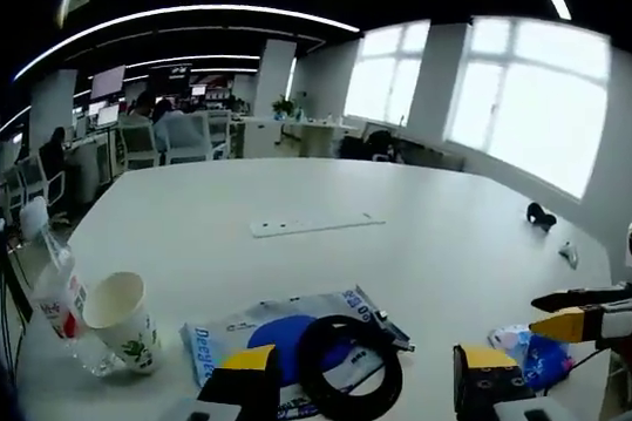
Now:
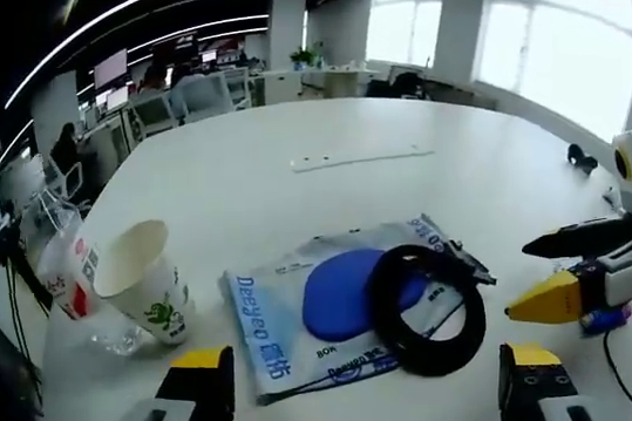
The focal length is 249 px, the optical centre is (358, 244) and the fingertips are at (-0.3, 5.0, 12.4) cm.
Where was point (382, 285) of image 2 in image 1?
[310, 348]
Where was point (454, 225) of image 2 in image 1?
[386, 296]
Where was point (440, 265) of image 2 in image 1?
[364, 333]
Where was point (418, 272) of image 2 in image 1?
[343, 338]
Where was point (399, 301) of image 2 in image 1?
[323, 362]
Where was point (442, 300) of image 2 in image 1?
[363, 363]
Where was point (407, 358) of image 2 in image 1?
[325, 407]
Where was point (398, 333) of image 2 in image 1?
[320, 388]
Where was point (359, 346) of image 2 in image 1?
[288, 394]
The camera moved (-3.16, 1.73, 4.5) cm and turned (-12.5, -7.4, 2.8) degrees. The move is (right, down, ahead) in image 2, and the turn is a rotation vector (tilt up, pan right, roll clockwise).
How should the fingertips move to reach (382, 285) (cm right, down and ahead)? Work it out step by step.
In image 1: (310, 348)
Lens distortion: too large to triangulate
Depth by eye ≈ 18.8 cm
Right of the camera = (x - centre x) · depth / focal length = (382 - 358) · 18.8 / 249 = 1.8 cm
Down from the camera = (y - centre y) · depth / focal length = (285 - 244) · 18.8 / 249 = 3.1 cm
Offset = (right, down, depth) - fingertips = (1.8, 3.1, 18.8) - (-0.3, 5.0, 12.4) = (2.1, -1.9, 6.4) cm
Would closing now pinch that exact spot? no
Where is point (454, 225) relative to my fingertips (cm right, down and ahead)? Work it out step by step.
In image 1: (386, 296)
Lens distortion: too large to triangulate
Depth by eye ≈ 29.3 cm
Right of the camera ≈ 11.9 cm
Down from the camera ≈ -2.4 cm
Offset = (right, down, depth) - fingertips = (11.9, -2.4, 29.3) - (-0.3, 5.0, 12.4) = (12.2, -7.4, 16.9) cm
Would closing now pinch that exact spot? no
